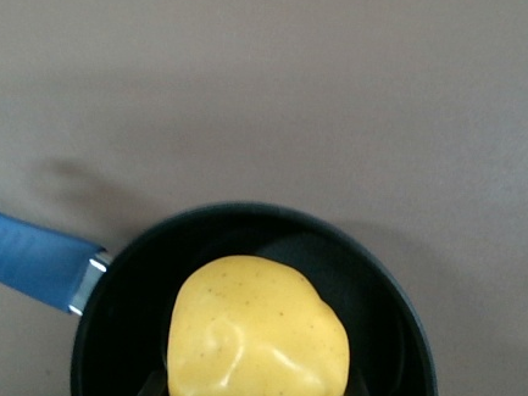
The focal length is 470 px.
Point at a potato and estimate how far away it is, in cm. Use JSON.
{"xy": [257, 349], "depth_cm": 12.9}
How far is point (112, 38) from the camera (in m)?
0.309
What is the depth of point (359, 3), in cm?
28.0
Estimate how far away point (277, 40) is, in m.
0.289
